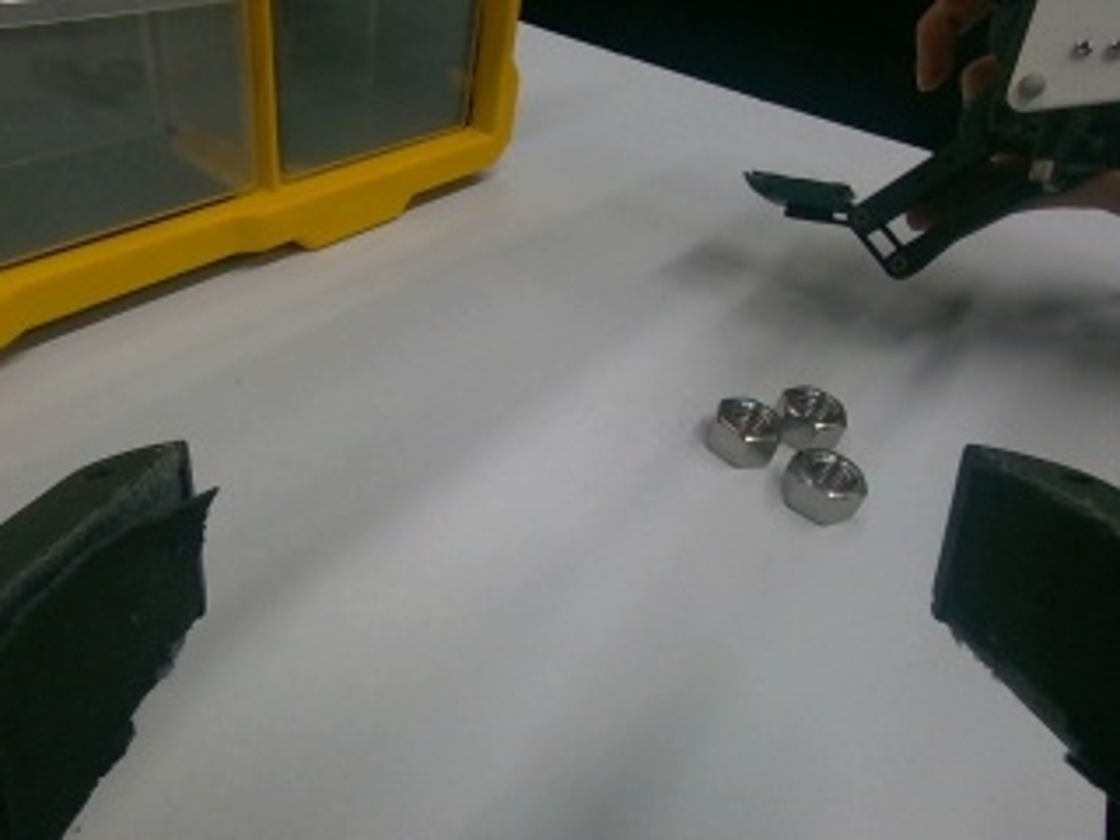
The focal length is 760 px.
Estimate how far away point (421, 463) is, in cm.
22.5
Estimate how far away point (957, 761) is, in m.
0.176
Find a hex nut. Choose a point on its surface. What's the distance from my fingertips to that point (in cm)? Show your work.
Where the fingertips would meet: pixel (564, 470), depth ≈ 11.4 cm
Hex nut: pixel (813, 411), depth ≈ 24.8 cm
Ahead = object depth − fingertip depth = 24.8 − 11.4 = 13.4 cm
Right of the fingertips ≈ 9.3 cm
Down from the fingertips ≈ -1.0 cm
Straight-line distance = √(ahead² + right² + down²) = √(13.4² + 9.3² + (-1.0)²) = 16.3 cm
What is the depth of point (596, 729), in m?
0.170
